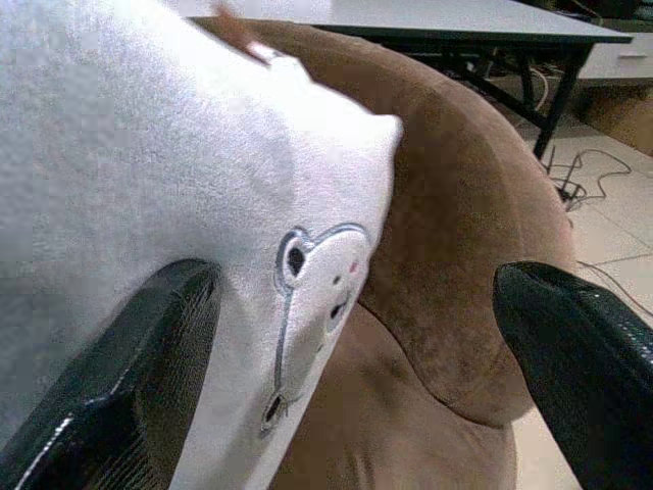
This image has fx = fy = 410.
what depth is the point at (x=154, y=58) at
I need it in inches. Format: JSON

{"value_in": 3.3}

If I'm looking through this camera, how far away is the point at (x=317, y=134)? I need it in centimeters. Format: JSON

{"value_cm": 14.0}

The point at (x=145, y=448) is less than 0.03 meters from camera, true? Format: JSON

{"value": false}

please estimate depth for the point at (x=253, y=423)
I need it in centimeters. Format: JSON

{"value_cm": 15.2}

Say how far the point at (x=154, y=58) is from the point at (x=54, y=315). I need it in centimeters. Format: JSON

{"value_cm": 5.4}

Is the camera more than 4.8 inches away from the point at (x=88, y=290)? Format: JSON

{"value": false}

